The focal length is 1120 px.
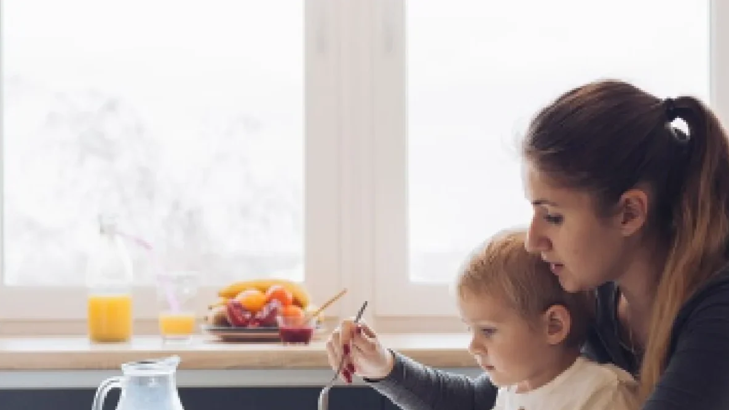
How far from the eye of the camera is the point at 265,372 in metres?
2.24

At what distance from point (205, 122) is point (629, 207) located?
1431 millimetres

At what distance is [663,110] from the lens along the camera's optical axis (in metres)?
1.50

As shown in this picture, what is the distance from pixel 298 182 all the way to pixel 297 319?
1.55ft

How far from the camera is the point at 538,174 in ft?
4.95

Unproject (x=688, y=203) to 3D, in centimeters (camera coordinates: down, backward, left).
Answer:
(0, -148, -43)

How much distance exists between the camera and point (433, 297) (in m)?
2.65

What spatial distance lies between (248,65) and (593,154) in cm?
140

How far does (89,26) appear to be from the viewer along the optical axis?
2711mm

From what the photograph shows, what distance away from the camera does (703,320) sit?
4.59 feet

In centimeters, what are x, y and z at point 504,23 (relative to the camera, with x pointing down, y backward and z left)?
(-44, -269, -34)

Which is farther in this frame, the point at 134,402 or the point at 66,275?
the point at 66,275

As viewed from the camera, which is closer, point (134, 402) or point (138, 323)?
point (134, 402)

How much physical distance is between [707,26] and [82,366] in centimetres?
163

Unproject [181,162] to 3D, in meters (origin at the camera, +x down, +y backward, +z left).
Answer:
(-0.10, -2.70, 0.44)

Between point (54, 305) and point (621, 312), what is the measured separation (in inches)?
58.8

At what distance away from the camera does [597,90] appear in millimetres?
1491

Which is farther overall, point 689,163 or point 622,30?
point 622,30

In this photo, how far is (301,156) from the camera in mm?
2693

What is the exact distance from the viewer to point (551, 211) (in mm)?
1516

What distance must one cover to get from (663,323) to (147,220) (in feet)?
5.01
